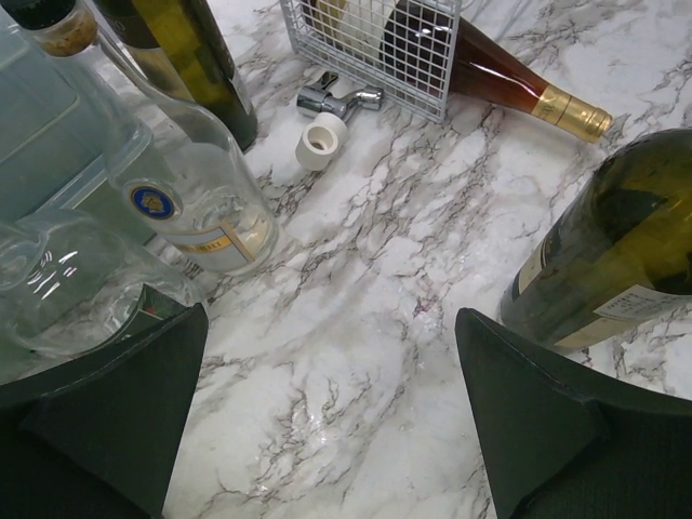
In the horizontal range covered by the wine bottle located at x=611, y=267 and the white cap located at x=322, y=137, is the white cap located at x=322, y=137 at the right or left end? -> Left
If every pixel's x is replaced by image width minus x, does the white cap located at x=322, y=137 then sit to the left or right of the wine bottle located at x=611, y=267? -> Right
